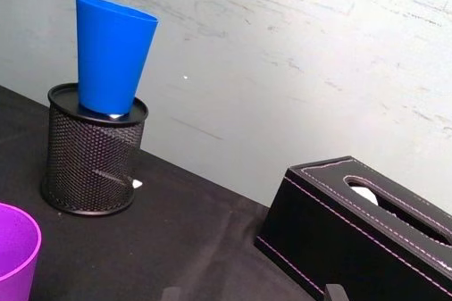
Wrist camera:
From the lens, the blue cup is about 25.9 centimetres away.
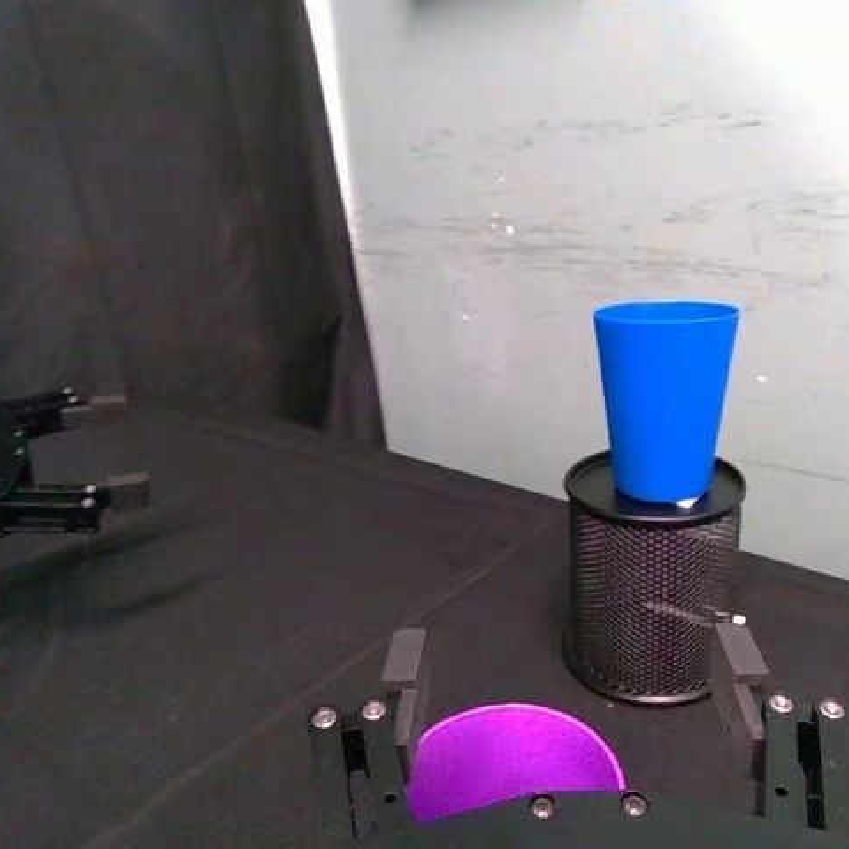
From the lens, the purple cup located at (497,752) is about 21.0 centimetres away.
